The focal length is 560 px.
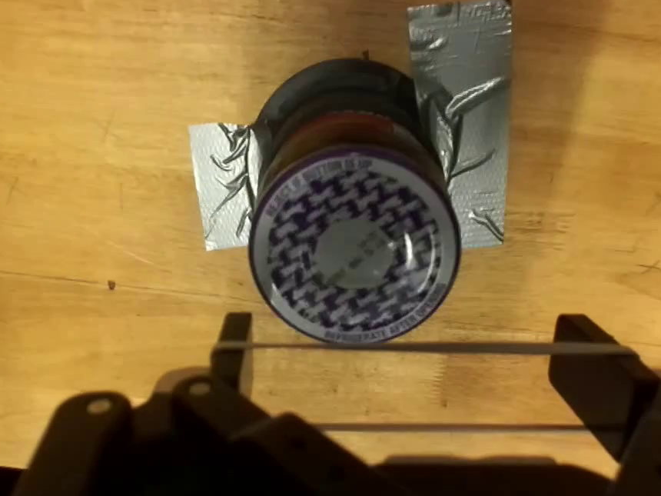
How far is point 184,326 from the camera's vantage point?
0.34 m

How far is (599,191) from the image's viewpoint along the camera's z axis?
310 millimetres

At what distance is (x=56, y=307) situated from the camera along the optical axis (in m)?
0.34

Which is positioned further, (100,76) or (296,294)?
(100,76)

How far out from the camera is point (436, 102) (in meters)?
0.29

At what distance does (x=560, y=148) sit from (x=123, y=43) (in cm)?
23.3

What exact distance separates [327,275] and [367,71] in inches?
5.64

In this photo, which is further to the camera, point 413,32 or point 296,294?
point 413,32

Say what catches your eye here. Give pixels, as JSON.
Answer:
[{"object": "thin rubber band", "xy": [419, 348]}]

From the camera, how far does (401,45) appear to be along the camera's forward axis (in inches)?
11.22

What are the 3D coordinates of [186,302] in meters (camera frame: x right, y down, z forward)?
(-0.087, 0.033, 0.336)

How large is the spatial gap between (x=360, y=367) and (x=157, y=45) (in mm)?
218

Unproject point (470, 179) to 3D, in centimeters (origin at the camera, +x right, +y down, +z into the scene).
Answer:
(7.4, -3.7, 30.7)

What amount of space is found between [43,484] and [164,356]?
0.909 feet

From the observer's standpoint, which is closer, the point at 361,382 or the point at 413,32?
the point at 413,32

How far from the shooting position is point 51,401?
0.36m

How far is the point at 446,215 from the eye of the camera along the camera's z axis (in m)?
0.17

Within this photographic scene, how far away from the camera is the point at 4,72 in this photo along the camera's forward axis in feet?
0.95
